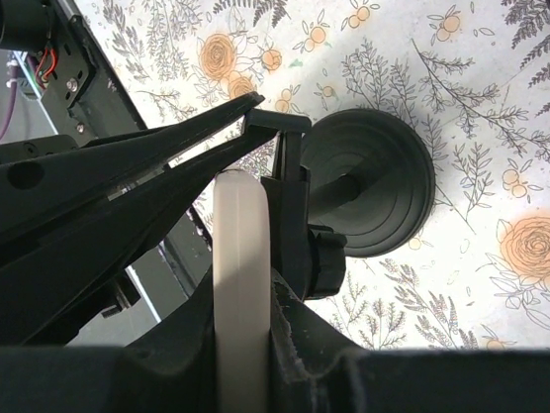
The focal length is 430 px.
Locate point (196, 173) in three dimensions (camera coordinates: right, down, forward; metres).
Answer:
(-0.026, -0.011, 0.140)

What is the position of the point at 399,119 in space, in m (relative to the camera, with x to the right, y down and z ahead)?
(0.087, -0.061, 0.310)

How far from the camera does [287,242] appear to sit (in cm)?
16.5

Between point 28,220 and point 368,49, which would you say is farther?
point 368,49

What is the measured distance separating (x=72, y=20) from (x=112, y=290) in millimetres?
416

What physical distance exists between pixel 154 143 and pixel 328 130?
0.21m

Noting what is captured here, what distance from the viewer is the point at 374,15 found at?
12.08 inches

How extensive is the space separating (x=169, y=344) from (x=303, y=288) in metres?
0.11

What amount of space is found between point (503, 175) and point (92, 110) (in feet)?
1.37

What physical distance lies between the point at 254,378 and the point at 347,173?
0.25 meters

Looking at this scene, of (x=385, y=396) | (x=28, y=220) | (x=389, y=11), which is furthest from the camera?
(x=389, y=11)

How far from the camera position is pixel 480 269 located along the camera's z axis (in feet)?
0.98

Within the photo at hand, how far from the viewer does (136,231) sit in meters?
0.13

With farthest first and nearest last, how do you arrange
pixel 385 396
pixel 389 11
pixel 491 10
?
pixel 389 11 > pixel 491 10 > pixel 385 396

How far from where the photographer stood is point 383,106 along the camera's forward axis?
31.5 centimetres

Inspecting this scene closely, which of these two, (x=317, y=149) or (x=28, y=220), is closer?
(x=28, y=220)

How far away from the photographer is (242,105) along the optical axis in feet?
0.48

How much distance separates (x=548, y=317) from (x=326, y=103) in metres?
0.21

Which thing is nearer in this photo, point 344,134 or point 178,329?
point 178,329

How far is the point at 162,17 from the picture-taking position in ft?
1.34

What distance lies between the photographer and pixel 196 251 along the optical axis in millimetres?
436

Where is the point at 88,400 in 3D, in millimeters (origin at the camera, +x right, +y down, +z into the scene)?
(-14, 15, 31)

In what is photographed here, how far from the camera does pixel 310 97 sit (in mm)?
343
